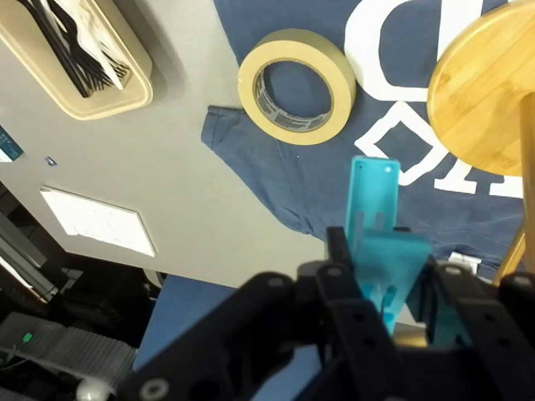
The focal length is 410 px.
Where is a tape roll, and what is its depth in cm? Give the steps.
Location: (291, 45)
Opposite edges: (253, 49), (343, 125)
Size in pixels = √((343 − 253)² + (125 − 49)²) = 118 px
Real size ≈ 10.9 cm
Depth = focal length × real size / size in pixels = 410 × 10.9 / 118 = 37.9 cm
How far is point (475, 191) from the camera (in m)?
0.426
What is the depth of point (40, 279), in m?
1.140
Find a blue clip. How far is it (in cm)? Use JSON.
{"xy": [390, 252], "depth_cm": 14.2}
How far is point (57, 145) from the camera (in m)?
0.651
